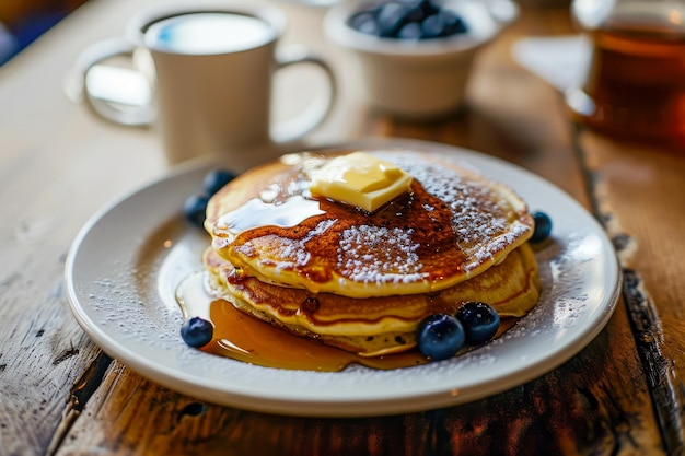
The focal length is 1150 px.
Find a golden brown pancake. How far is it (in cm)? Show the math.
Position in the image: (368, 253)
Opposite edges: (207, 253), (532, 253)
Span in the image = 532 - 207 = 325 px
Physical span ~ 12.1 cm
Depth = focal length * physical span / span in the image = 1150 * 12.1 / 325 = 42.8 cm
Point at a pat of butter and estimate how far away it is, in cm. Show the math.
Position in the image: (359, 180)
Opposite edges: (311, 178), (410, 183)
Span in the image = sqrt((410 - 311)**2 + (183 - 178)**2) = 99 px
Physical span ~ 3.8 cm
Depth = focal length * physical span / span in the image = 1150 * 3.8 / 99 = 44.1 cm
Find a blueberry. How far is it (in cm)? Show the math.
Position in the image: (440, 336)
Opposite edges: (417, 342), (463, 329)
Span in the image = sqrt((463 - 417)**2 + (342 - 329)**2) = 48 px
Physical span ~ 1.7 cm
Depth = focal length * physical span / span in the image = 1150 * 1.7 / 48 = 40.7 cm
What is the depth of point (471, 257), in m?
0.425
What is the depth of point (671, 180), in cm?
57.0
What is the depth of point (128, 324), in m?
0.412
